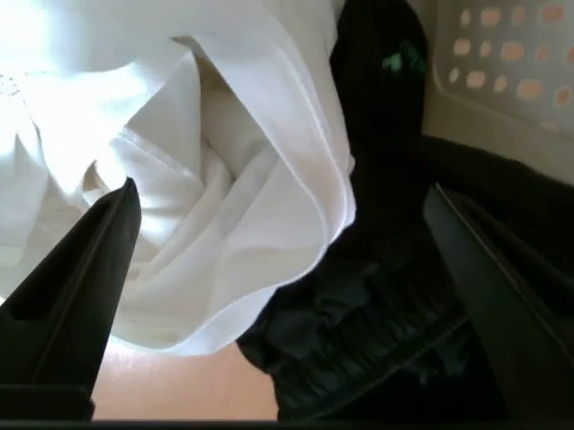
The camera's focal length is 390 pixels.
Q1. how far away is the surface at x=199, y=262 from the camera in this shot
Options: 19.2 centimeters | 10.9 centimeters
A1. 19.2 centimeters

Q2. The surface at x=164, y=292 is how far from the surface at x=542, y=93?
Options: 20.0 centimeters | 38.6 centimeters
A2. 38.6 centimeters

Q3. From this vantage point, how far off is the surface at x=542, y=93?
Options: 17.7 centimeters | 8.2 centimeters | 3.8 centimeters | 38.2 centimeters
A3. 38.2 centimeters

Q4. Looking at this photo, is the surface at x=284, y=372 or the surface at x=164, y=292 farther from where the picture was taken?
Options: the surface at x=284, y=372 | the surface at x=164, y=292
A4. the surface at x=284, y=372

